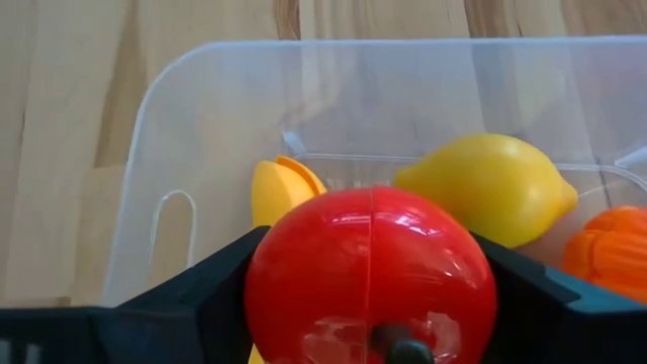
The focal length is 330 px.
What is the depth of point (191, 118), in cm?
17.7
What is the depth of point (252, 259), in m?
0.08
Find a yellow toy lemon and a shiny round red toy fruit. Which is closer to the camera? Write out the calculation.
Yellow toy lemon: pixel (488, 177), depth ~ 11.4 cm
Shiny round red toy fruit: pixel (367, 261), depth ~ 6.6 cm
Depths: 6.6 < 11.4
Answer: shiny round red toy fruit
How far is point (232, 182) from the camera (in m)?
0.17
